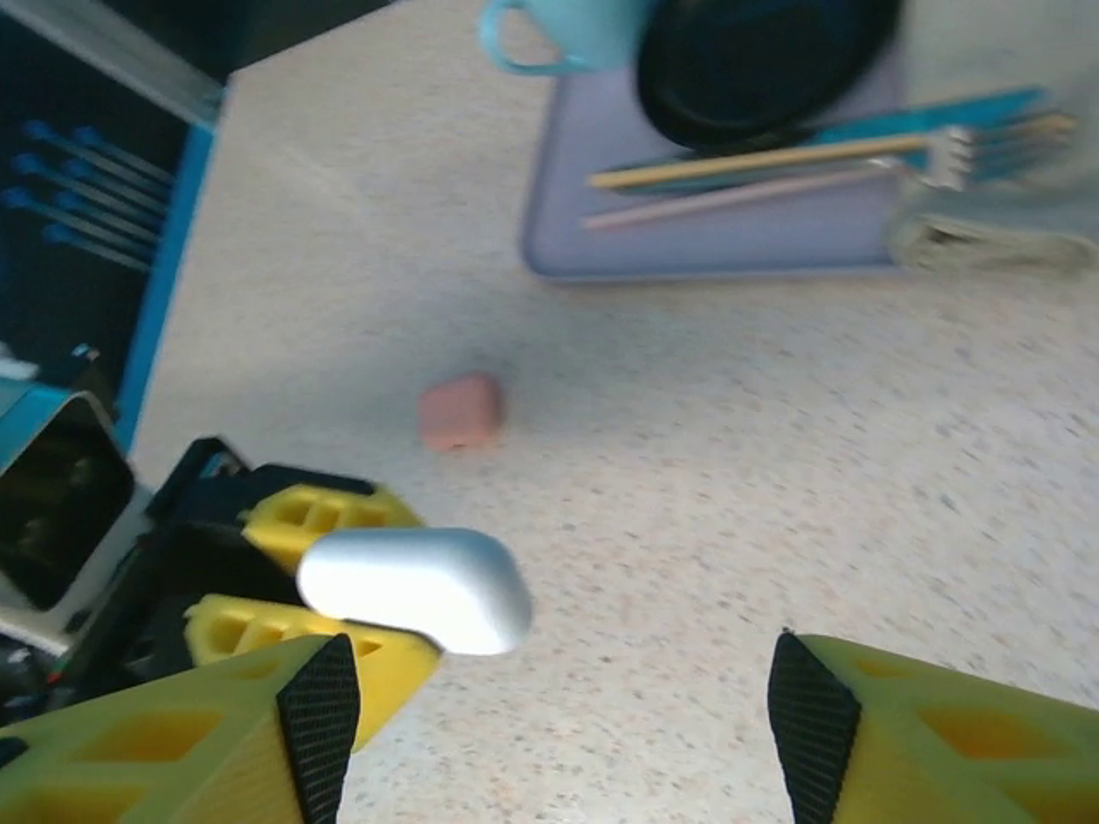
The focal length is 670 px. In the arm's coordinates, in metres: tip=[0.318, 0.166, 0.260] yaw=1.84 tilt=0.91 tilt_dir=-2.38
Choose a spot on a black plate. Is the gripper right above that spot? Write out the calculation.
Black plate: at (765, 60)
Going straight down, the gripper lands at: (854, 644)
Gap right in the image ≈ -0.001 m
Gap up in the image ≈ 0.307 m
Image right, in the arm's axes = (cos(yaw), sin(yaw)) = (cos(1.84), sin(1.84)) = (-0.266, 0.964)
Image up, in the arm's axes = (-sin(yaw), cos(yaw)) = (-0.964, -0.266)
Move = gap right * image right + gap up * image up = -0.001 * (-0.266, 0.964) + 0.307 * (-0.964, -0.266) = (-0.296, -0.083) m
New position = tip + move = (0.318, 0.166) + (-0.296, -0.083) = (0.022, 0.083) m
Distance to move = sqrt((-0.296)^2 + (-0.083)^2) = 0.307 m
Lined up (within 0.02 m)? 0.307 >= 0.02, so no
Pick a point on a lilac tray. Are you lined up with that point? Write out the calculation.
Lilac tray: at (687, 241)
Going straight down, the gripper lands at: (854, 644)
Gap right in the image ≈ -0.059 m
Gap up in the image ≈ 0.219 m
Image right, in the arm's axes = (cos(yaw), sin(yaw)) = (cos(1.84), sin(1.84)) = (-0.266, 0.964)
Image up, in the arm's axes = (-sin(yaw), cos(yaw)) = (-0.964, -0.266)
Move = gap right * image right + gap up * image up = -0.059 * (-0.266, 0.964) + 0.219 * (-0.964, -0.266) = (-0.195, -0.115) m
New position = tip + move = (0.318, 0.166) + (-0.195, -0.115) = (0.123, 0.051) m
Distance to move = sqrt((-0.195)^2 + (-0.115)^2) = 0.226 m
Lined up (within 0.02 m)? 0.226 >= 0.02, so no
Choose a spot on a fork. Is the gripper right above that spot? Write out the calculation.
Fork: at (962, 155)
Going straight down, the gripper lands at: (854, 644)
Gap right in the image ≈ 0.078 m
Gap up in the image ≈ 0.206 m
Image right, in the arm's axes = (cos(yaw), sin(yaw)) = (cos(1.84), sin(1.84)) = (-0.266, 0.964)
Image up, in the arm's axes = (-sin(yaw), cos(yaw)) = (-0.964, -0.266)
Move = gap right * image right + gap up * image up = 0.078 * (-0.266, 0.964) + 0.206 * (-0.964, -0.266) = (-0.219, 0.020) m
New position = tip + move = (0.318, 0.166) + (-0.219, 0.020) = (0.099, 0.186) m
Distance to move = sqrt((-0.219)^2 + 0.020^2) = 0.220 m
Lined up (within 0.02 m)? 0.220 >= 0.02, so no
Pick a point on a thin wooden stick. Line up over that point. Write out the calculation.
Thin wooden stick: at (756, 163)
Going straight down, the gripper lands at: (854, 644)
Gap right in the image ≈ -0.013 m
Gap up in the image ≈ 0.243 m
Image right, in the arm's axes = (cos(yaw), sin(yaw)) = (cos(1.84), sin(1.84)) = (-0.266, 0.964)
Image up, in the arm's axes = (-sin(yaw), cos(yaw)) = (-0.964, -0.266)
Move = gap right * image right + gap up * image up = -0.013 * (-0.266, 0.964) + 0.243 * (-0.964, -0.266) = (-0.231, -0.077) m
New position = tip + move = (0.318, 0.166) + (-0.231, -0.077) = (0.087, 0.089) m
Distance to move = sqrt((-0.231)^2 + (-0.077)^2) = 0.243 m
Lined up before the move (within 0.02 m)? 0.243 >= 0.02, so no
